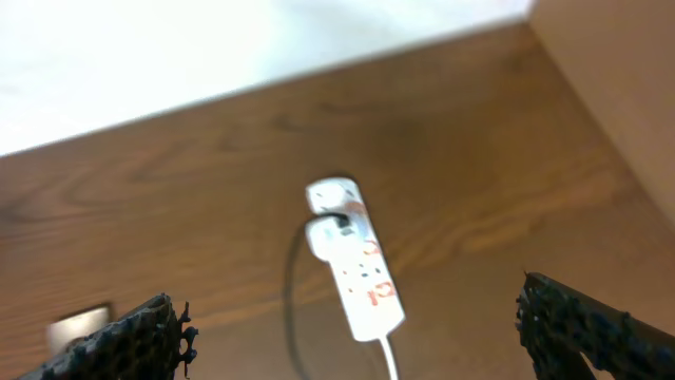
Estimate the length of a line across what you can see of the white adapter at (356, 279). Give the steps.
True size ~ 6.6 cm
Opposite edges: (337, 287), (387, 268)
Size in pixels = sqrt((387 - 337)**2 + (287 - 268)**2) = 53 px
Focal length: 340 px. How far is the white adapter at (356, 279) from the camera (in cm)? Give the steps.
Depth = focal length * true size / size in pixels = 340 * 6.6 / 53 = 42.3 cm
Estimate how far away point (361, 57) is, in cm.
58.2
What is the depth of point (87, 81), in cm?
46.3
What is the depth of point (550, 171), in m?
0.491
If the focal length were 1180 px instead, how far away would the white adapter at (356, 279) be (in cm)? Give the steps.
Depth = focal length * true size / size in pixels = 1180 * 6.6 / 53 = 146.9 cm
